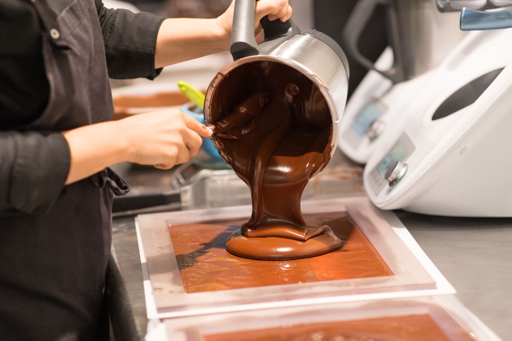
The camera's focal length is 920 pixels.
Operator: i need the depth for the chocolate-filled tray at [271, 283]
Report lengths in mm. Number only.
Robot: 1136
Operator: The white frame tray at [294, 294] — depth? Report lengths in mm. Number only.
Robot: 1106
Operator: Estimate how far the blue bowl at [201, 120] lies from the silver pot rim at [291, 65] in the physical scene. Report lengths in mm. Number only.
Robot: 449
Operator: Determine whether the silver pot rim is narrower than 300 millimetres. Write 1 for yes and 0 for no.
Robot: 1
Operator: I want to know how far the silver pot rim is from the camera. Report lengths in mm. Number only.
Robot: 1072
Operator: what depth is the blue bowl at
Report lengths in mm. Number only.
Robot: 1500
